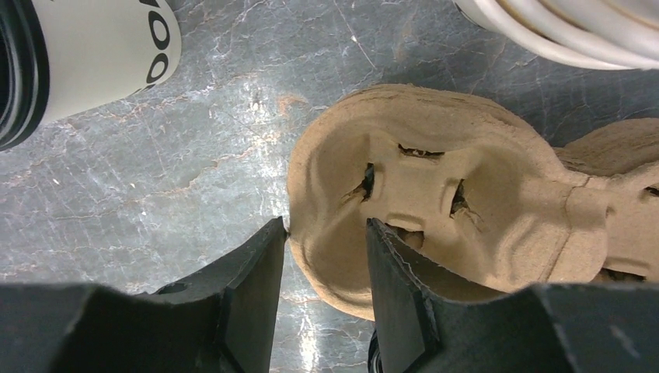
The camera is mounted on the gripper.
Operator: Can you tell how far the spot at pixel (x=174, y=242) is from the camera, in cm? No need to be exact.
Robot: 27 centimetres
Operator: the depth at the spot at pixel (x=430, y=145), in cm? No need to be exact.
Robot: 15 centimetres
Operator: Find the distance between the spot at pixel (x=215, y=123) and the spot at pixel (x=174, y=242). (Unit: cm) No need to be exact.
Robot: 11 centimetres
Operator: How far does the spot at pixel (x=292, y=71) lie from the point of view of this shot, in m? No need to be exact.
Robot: 0.20 metres
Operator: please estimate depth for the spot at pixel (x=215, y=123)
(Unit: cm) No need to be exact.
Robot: 22 centimetres
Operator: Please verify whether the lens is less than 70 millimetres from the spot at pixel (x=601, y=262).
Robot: No
